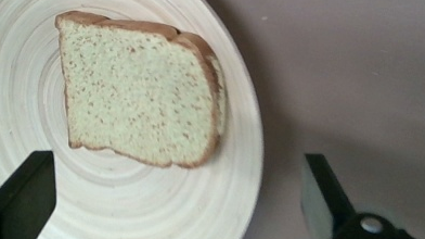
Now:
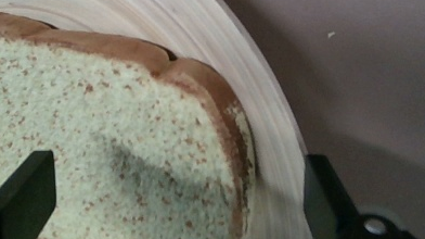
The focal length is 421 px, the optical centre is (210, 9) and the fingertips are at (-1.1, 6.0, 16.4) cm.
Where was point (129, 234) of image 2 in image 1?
[156, 135]
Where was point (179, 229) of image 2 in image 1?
[183, 127]
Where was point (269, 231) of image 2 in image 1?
[235, 135]
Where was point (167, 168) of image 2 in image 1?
[176, 91]
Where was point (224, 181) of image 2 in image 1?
[206, 95]
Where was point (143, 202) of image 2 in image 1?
[163, 114]
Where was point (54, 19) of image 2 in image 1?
[109, 13]
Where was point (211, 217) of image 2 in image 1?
[200, 117]
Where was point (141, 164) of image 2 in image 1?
[162, 91]
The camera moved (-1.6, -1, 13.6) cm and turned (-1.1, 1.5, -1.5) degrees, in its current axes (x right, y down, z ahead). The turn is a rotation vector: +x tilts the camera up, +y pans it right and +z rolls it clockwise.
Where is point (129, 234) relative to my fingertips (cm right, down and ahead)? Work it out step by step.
Same point in image 1: (156, 135)
Lens distortion: small
Corrected for the turn = (156, 135) rotated by (1.1, -1.5, 1.5) degrees = (142, 125)
Disparity in y = 125 - 234 = -109 px
Pixels from centre = 125 - 9 = 116 px
Depth = (focal length * move down - pixels from centre * move ahead) / disparity = (421 * (-1) - 116 * 13.6) / (-109) = (-421 - 1577.6) / (-109) = -1998.6 / (-109) = 18.3 cm
Right of the camera = (x - centre x) * depth / focal length = (129 - 210) * 18.3 / 421 = -3.5 cm
Down from the camera = (y - centre y) * depth / focal length = (234 - 9) * 18.3 / 421 = 9.8 cm
From the fingertips = (right, down, depth) - fingertips = (-3.5, 9.8, 18.3) - (-1.1, 6.0, 16.4) = (-2.4, 3.8, 1.9) cm
Is that point where the fingertips would close? no
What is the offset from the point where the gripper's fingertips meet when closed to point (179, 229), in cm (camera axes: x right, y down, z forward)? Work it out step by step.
Same point in image 1: (183, 127)
Lens distortion: small
Corrected for the turn = (183, 127) rotated by (1.1, -1.5, 1.5) degrees = (169, 118)
Disparity in y = 118 - 229 = -111 px
Pixels from centre = 118 - 9 = 109 px
Depth = (focal length * move down - pixels from centre * move ahead) / disparity = (421 * (-1) - 109 * 13.6) / (-111) = (-421 - 1482.4) / (-111) = -1903.4 / (-111) = 17.1 cm
Right of the camera = (x - centre x) * depth / focal length = (179 - 210) * 17.1 / 421 = -1.3 cm
Down from the camera = (y - centre y) * depth / focal length = (229 - 9) * 17.1 / 421 = 8.9 cm
From the fingertips = (right, down, depth) - fingertips = (-1.3, 8.9, 17.1) - (-1.1, 6.0, 16.4) = (-0.2, 2.9, 0.7) cm
Is that point where the fingertips would close? no
